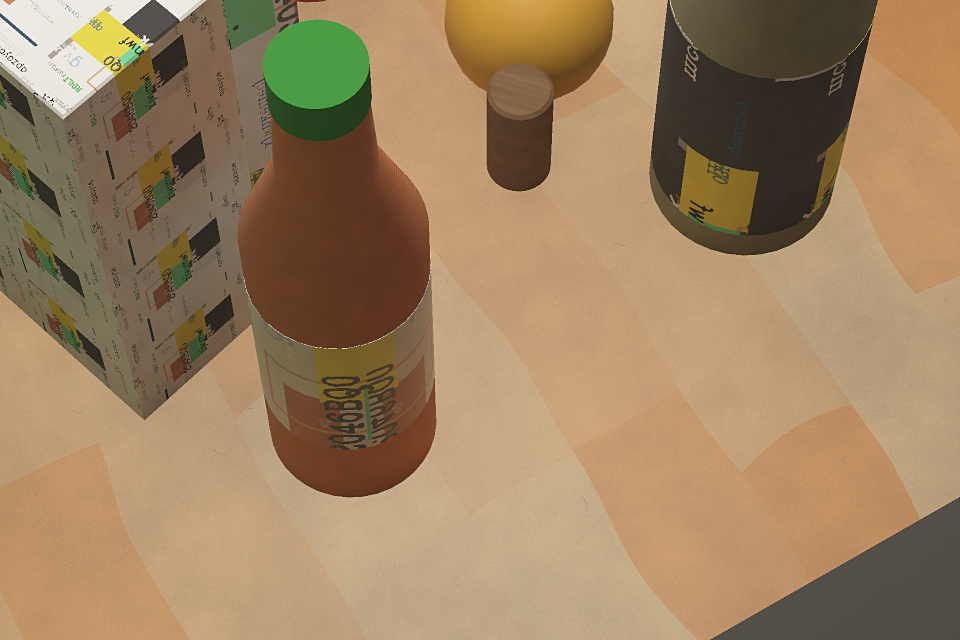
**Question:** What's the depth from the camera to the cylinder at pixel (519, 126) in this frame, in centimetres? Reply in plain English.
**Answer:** Around 92.4 cm.

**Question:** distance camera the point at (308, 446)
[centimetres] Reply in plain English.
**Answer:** Around 87.7 cm.

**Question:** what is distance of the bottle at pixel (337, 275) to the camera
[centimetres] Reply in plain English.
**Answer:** About 77.5 cm from the camera.

